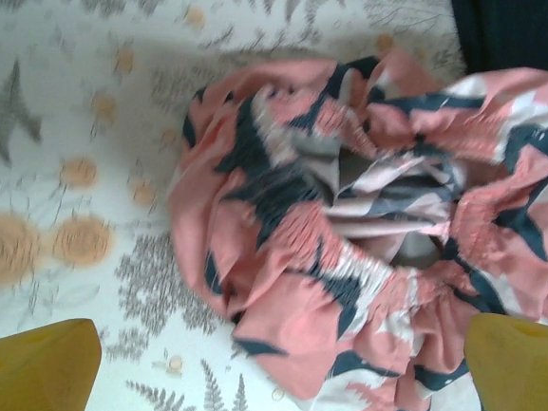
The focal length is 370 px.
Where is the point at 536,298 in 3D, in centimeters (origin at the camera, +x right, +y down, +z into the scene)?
(16.8, 6.0, 23.5)

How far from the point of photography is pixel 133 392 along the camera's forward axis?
0.209m

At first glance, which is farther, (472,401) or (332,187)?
(472,401)

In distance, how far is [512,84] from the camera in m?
0.214

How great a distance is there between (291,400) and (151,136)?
0.197 meters

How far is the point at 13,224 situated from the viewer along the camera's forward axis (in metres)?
0.195

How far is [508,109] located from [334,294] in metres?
0.148

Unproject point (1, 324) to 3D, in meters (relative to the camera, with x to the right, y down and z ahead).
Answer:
(-0.138, 0.060, 0.187)

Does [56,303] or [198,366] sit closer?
[56,303]

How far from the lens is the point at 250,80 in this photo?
23.5 cm

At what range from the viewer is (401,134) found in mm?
225

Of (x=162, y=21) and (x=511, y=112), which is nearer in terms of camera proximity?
(x=511, y=112)

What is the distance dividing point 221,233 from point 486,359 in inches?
4.65

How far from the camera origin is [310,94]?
0.219 m

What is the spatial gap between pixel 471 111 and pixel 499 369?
0.174 m

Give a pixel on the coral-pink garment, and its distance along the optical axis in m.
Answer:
(367, 227), 0.249 m

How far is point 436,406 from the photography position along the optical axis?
0.936 ft

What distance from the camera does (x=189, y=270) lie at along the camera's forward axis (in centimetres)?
19.3
